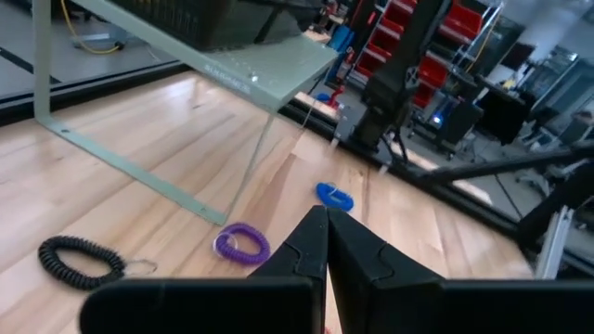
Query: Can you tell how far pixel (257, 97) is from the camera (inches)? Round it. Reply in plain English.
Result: From where the picture was taken, pixel (257, 97) is about 9 in away.
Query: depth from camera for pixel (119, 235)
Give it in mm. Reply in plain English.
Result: The range from the camera to pixel (119, 235) is 254 mm.
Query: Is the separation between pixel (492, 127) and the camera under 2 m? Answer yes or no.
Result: No.
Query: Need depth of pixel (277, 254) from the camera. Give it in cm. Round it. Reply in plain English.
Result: From where the picture was taken, pixel (277, 254) is about 7 cm away.
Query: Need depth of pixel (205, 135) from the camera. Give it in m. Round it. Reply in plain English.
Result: The distance between the lens and pixel (205, 135) is 0.42 m.
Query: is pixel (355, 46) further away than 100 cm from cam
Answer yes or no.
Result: Yes.
